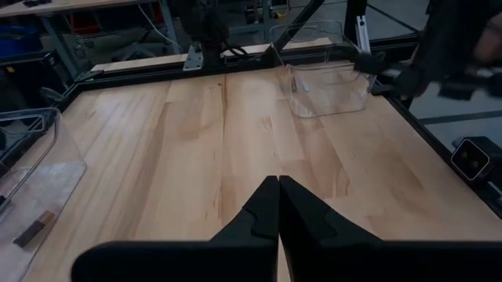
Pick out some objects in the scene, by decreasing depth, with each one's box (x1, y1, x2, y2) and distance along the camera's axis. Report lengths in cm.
1. clear plastic bin: [271, 20, 369, 118]; 45.8 cm
2. black camera: [451, 136, 502, 182]; 31.9 cm

